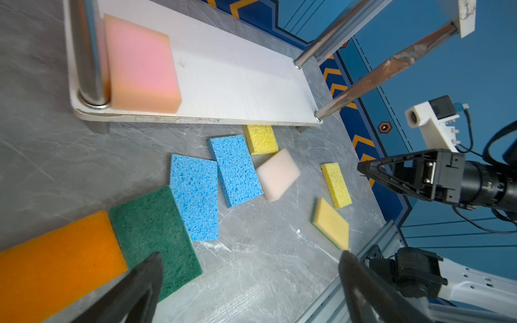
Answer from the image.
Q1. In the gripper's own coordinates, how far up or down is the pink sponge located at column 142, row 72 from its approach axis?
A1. The up/down move of the end effector in its own frame that lines it up with the pink sponge located at column 142, row 72 is 3.0 inches up.

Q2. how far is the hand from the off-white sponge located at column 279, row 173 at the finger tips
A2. Right now, the off-white sponge located at column 279, row 173 is 11.8 inches from the gripper tips.

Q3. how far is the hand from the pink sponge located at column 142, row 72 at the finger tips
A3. Right now, the pink sponge located at column 142, row 72 is 8.8 inches from the gripper tips.

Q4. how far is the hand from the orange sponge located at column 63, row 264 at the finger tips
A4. Right now, the orange sponge located at column 63, row 264 is 8.1 inches from the gripper tips.

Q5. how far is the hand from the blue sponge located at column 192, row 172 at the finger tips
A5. Right now, the blue sponge located at column 192, row 172 is 8.6 inches from the gripper tips.

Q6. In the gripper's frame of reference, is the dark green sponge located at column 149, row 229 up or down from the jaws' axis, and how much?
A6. The gripper's vertical error to the dark green sponge located at column 149, row 229, expressed in its own frame, is 3.3 inches down.

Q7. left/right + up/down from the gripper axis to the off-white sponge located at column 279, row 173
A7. The sideways and vertical offset from the gripper's axis to the off-white sponge located at column 279, row 173 is 2.4 inches right and 4.4 inches down.

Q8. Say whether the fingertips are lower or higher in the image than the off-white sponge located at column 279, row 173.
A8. The fingertips are lower in the image.

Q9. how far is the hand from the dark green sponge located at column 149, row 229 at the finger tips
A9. Right now, the dark green sponge located at column 149, row 229 is 7.1 inches from the gripper tips.

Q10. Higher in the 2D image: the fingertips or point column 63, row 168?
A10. In the 2D image, point column 63, row 168 appears higher than the fingertips.

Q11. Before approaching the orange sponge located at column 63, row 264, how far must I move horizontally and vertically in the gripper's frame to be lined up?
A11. Aligning the claw with the orange sponge located at column 63, row 264 in the gripper's frame takes 7.2 inches left and 3.1 inches down.

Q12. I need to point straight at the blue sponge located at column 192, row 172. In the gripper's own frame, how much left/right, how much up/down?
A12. The sideways and vertical offset from the gripper's axis to the blue sponge located at column 192, row 172 is 3.6 inches left and 2.4 inches down.

